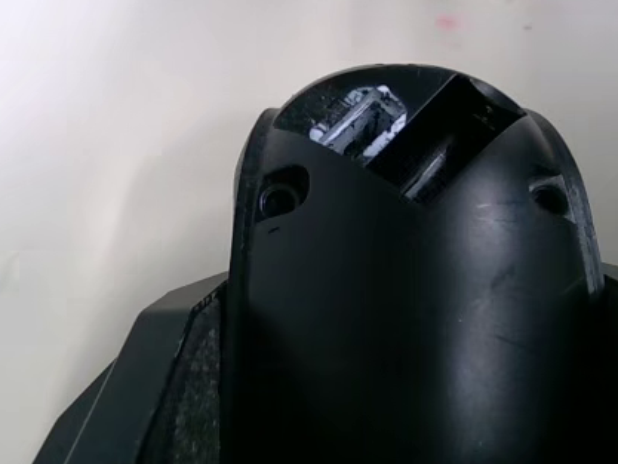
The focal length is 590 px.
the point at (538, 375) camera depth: 76mm
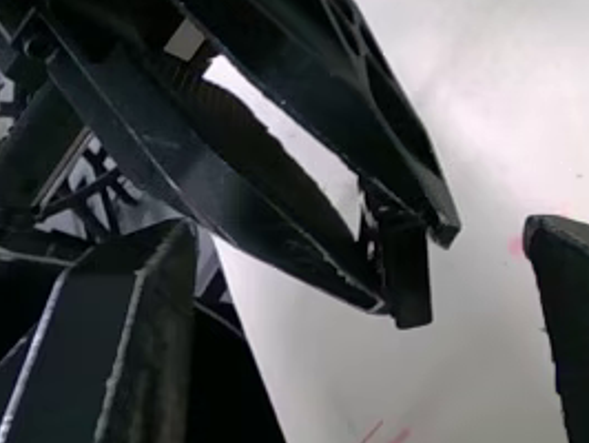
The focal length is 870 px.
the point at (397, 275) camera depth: 104mm
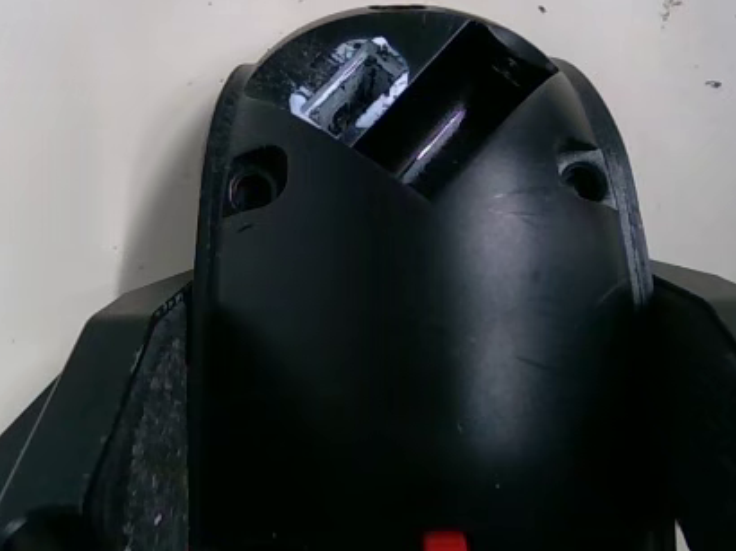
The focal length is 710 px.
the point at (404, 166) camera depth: 89mm
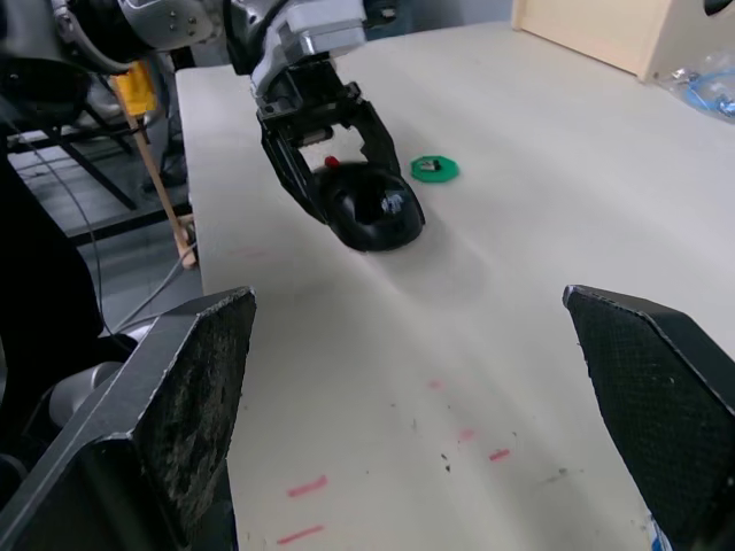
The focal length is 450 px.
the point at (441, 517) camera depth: 211mm
